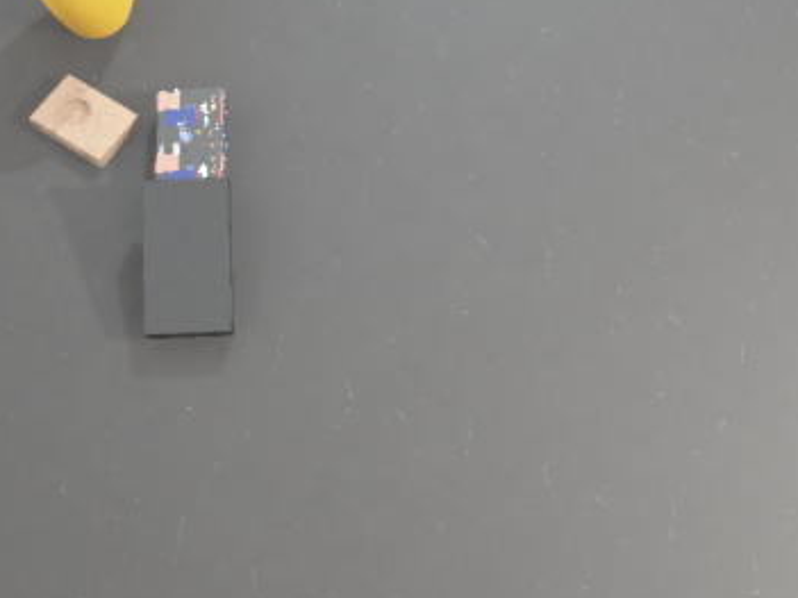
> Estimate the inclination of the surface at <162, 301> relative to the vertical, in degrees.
76°.
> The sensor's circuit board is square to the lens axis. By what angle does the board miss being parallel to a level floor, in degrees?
24°.
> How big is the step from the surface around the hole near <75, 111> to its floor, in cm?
0.5 cm.
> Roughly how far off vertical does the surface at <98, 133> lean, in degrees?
90°.
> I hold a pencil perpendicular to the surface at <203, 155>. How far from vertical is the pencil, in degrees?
0°.
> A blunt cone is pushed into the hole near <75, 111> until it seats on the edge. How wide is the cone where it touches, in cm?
2.5 cm.
